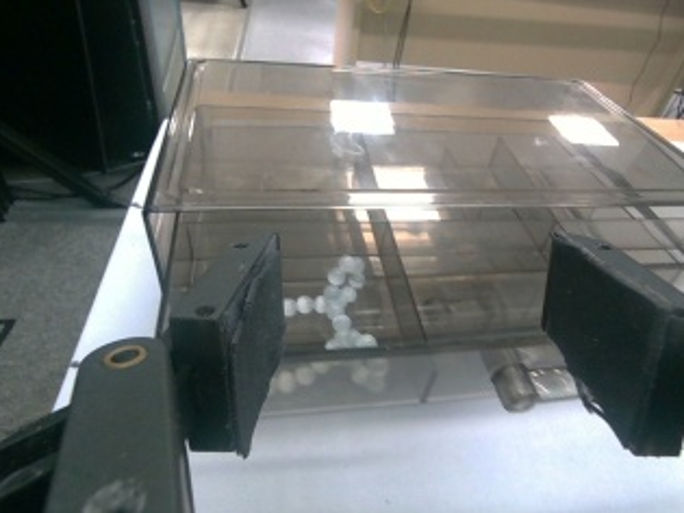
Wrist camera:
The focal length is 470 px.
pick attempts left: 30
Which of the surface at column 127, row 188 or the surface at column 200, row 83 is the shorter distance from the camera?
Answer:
surface at column 200, row 83
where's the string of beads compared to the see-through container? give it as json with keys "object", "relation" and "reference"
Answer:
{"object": "string of beads", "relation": "in", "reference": "see-through container"}
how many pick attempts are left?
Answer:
there are 30 pick attempts left.
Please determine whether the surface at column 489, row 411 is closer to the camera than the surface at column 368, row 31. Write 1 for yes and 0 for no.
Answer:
1
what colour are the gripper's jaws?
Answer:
black
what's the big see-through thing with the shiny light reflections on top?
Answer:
it's a clear, smoky-tinted plastic box with compartments.
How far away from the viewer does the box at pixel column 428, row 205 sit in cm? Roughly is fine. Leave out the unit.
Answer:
17
